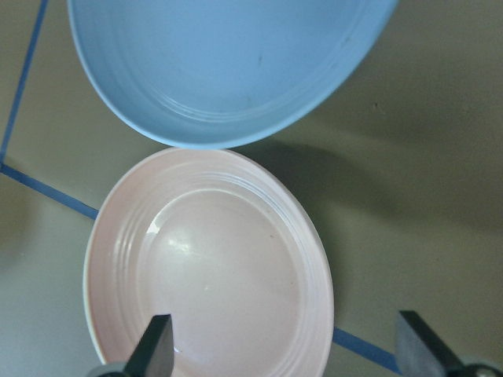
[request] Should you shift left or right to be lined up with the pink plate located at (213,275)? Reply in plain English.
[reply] For the pink plate located at (213,275), it's left.
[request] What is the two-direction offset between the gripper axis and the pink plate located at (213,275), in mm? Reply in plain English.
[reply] Move the gripper 45 millimetres to the left and 24 millimetres down.
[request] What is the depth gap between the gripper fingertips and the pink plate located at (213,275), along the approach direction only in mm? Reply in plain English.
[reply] Close to 128 millimetres.
